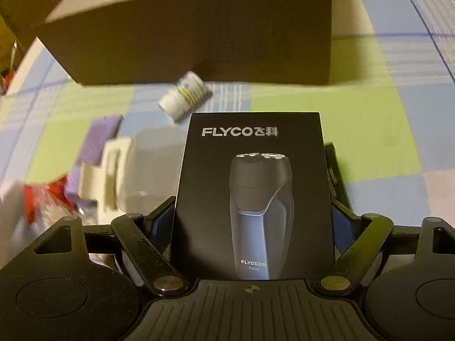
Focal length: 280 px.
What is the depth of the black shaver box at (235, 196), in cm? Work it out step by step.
Real size ≈ 6.9 cm
Edges: (177, 196), (330, 196)
Size in the image = 330 − 177 = 153 px
Depth = focal length × real size ÷ size in the image = 280 × 6.9 ÷ 153 = 12.6 cm
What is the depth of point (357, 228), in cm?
9.6
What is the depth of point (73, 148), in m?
0.29
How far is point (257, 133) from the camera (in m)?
0.14
